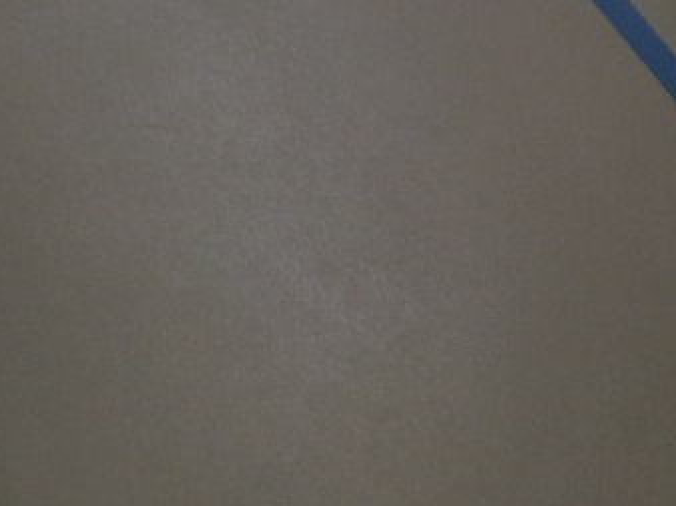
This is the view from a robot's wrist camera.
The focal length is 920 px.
Prompt: Distance of pixel [96, 174] from the lens? Measure in inches. Round it.
Response: 11 inches

Prompt: Tell me how far into the scene pixel [557, 222] sits, measured from the camera. Measure in inches. Round it.
Response: 10 inches

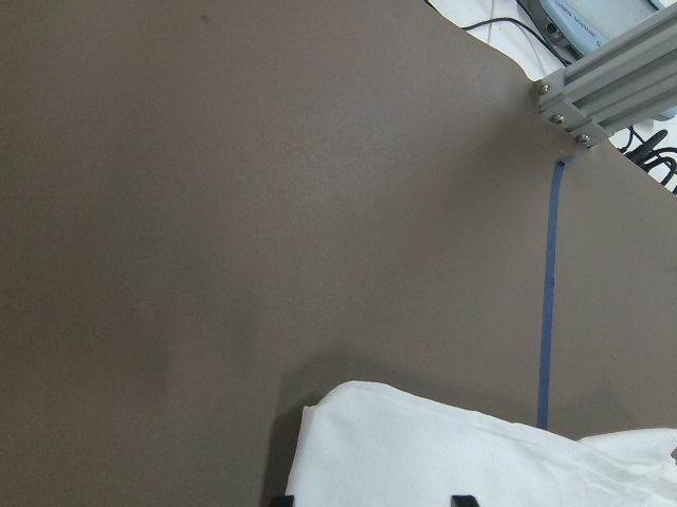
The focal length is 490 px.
Prompt: Distance of pixel [339, 104] from the lens? Measure in inches. Round it.
Response: 11 inches

Prompt: Tell me how far into the scene pixel [467, 424] sits, measured from the camera. Measure in inches. Round it.
Response: 10 inches

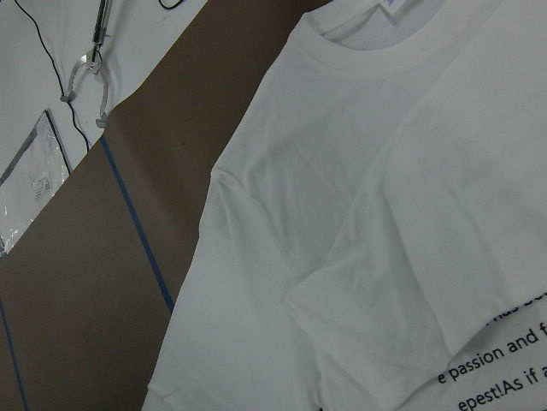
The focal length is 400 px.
Prompt: Distance of pixel [112, 138] from the lens? Measure in inches. Round it.
Response: 22 inches

Prompt: Tell me how far into the scene pixel [38, 318] sits, measured from the camera. Measure in inches. Round it.
Response: 25 inches

